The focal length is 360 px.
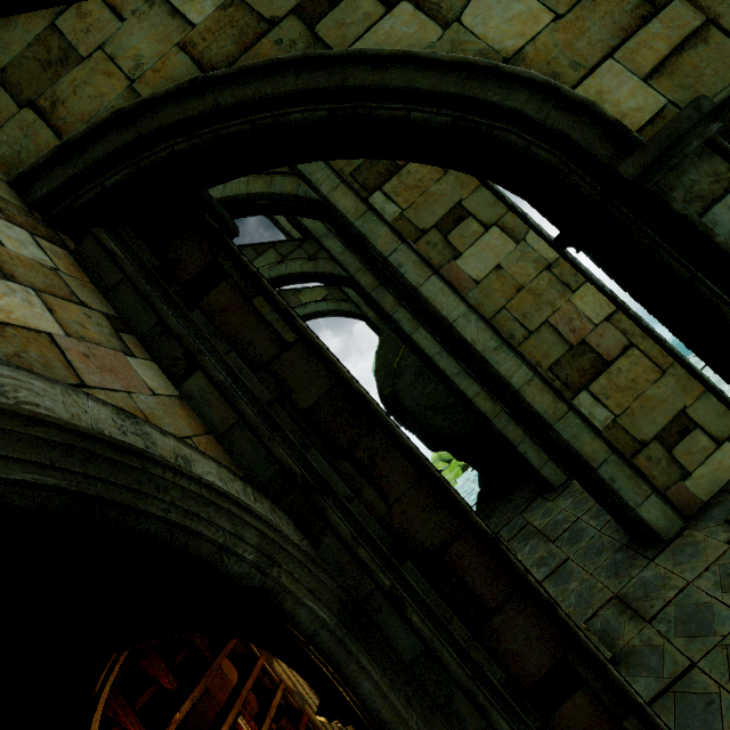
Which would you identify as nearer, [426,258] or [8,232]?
[8,232]

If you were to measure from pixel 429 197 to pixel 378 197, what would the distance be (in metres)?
1.01

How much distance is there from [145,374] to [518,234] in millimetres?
6719

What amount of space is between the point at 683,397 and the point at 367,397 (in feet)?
21.3

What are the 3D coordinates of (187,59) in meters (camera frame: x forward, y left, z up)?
(3.04, 1.48, 2.54)

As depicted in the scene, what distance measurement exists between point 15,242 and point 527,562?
32.6ft

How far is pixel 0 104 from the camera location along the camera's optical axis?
3158mm

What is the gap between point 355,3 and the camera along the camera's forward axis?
296 centimetres

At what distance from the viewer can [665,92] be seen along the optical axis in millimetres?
2631

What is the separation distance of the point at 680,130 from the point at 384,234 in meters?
5.05

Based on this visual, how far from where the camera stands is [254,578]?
207 cm

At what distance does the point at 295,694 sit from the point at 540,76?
868 cm

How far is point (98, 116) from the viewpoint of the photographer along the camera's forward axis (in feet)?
10.0

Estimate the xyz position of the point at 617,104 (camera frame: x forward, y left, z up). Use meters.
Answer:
(2.65, -1.84, 1.89)

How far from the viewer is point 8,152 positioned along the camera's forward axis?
3086mm

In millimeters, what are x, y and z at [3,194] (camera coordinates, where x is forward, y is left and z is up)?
(2779, 2749, 1298)

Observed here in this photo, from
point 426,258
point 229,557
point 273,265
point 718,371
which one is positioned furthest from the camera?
point 273,265

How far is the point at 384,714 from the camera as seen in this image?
2.15 metres

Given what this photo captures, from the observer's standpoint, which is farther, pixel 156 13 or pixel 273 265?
pixel 273 265

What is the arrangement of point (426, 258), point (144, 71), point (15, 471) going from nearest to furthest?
point (15, 471), point (144, 71), point (426, 258)

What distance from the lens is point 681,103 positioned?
2609 millimetres

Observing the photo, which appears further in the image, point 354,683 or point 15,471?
point 354,683

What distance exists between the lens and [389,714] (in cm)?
216
